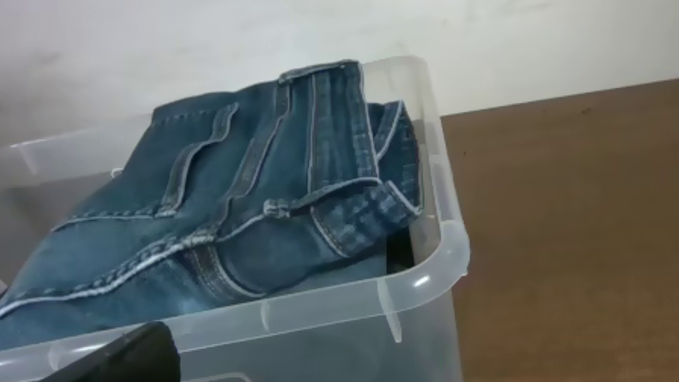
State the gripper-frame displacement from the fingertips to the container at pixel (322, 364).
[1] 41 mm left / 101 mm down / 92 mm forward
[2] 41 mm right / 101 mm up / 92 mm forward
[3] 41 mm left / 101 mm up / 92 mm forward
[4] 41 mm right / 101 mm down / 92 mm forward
[1]
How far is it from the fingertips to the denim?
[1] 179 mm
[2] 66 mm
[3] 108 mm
[1]
